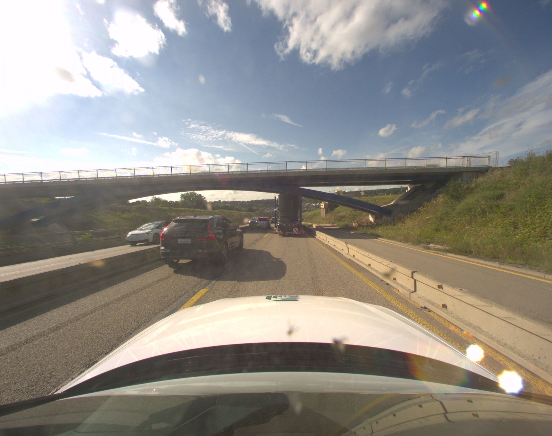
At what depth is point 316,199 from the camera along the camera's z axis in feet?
111

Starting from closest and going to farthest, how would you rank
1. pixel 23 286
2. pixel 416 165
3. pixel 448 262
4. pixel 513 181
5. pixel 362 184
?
pixel 23 286, pixel 448 262, pixel 513 181, pixel 416 165, pixel 362 184

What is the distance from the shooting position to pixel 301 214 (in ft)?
63.2

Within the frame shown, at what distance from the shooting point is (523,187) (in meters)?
10.2

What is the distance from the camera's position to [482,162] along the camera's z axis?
25332mm

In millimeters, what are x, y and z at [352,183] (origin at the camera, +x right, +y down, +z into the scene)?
(11536, -5308, 32966)

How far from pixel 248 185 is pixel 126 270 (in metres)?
23.6

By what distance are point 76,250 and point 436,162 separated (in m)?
34.9

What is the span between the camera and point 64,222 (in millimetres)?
41890

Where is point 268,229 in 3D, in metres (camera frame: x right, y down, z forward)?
(-1.41, 1.57, 25.92)

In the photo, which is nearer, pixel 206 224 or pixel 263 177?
pixel 206 224

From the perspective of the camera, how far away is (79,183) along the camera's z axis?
26.8 m

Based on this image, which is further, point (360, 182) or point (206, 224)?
point (360, 182)

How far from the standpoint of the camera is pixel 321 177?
27693 mm

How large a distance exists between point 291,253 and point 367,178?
934 inches

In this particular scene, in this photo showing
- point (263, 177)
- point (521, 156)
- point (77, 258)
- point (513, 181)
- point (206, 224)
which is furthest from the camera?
point (263, 177)

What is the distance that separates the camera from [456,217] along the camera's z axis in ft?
41.4

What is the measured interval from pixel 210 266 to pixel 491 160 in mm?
39119

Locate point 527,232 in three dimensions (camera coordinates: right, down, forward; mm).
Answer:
(8391, 534, 6988)

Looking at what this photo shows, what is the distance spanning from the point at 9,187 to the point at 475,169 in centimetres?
5953

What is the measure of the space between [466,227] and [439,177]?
69.9 ft

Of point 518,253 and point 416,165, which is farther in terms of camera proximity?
point 416,165

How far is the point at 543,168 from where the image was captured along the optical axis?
11.5 metres
